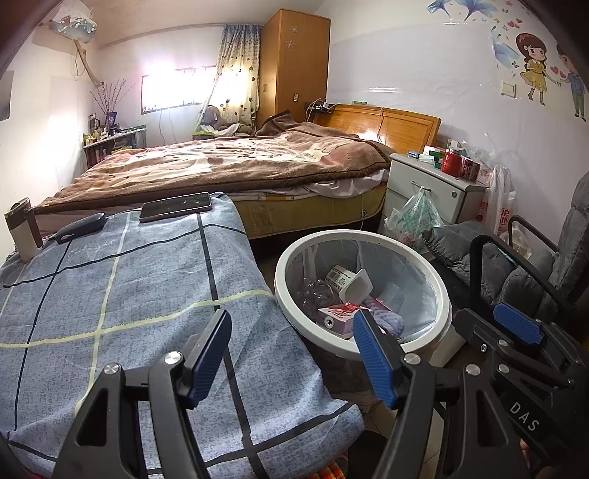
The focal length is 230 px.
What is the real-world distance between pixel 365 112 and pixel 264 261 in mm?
1340

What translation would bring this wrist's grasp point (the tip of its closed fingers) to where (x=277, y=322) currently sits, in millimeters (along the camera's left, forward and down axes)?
(15, 96, 36)

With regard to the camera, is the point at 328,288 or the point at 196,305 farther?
the point at 328,288

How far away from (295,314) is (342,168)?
34.93 inches

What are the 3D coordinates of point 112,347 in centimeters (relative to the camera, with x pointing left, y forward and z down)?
(18.8, 16.8, 9.8)

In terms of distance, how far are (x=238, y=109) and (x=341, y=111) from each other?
55.11 inches

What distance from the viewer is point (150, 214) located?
0.395 metres

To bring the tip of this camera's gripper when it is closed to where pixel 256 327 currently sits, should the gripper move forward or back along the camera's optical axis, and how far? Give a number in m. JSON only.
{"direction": "forward", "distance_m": 0.083}

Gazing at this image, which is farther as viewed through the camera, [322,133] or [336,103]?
[336,103]

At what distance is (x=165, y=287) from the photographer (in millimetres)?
248

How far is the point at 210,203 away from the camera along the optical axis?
0.445 meters

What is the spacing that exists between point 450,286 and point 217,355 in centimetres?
55.8

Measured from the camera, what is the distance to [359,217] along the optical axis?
101.1 cm

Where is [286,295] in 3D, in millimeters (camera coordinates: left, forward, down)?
(6, 251, 45)

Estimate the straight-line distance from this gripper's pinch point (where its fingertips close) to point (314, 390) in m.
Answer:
0.085

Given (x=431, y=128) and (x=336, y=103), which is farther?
(x=336, y=103)

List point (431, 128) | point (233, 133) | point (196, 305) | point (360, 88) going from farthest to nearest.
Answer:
point (233, 133) → point (360, 88) → point (431, 128) → point (196, 305)

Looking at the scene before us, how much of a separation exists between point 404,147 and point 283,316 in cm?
136.9

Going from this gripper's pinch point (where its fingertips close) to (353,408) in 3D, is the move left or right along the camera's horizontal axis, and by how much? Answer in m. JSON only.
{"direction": "right", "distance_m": 0.047}

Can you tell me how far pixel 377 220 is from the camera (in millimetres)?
1078

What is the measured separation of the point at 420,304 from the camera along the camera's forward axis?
0.298 meters

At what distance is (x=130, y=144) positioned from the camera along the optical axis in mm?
1819

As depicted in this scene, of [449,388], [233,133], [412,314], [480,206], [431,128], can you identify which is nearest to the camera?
[449,388]

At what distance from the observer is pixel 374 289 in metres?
0.392

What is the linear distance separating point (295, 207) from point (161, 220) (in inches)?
22.41

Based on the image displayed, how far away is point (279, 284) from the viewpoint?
266 millimetres

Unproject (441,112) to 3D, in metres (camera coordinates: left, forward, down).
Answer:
(-0.894, 0.925, -0.845)
